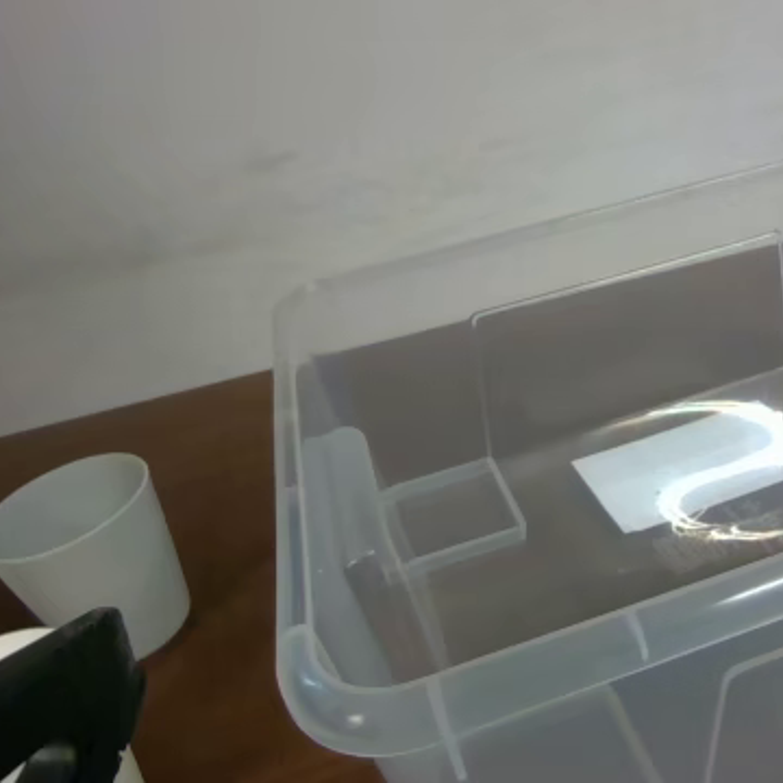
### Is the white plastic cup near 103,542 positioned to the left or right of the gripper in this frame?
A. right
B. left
B

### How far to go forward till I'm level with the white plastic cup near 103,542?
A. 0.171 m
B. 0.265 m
A

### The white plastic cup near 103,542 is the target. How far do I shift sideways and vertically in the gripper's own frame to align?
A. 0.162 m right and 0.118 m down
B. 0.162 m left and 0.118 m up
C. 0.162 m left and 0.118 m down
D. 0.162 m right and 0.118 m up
C

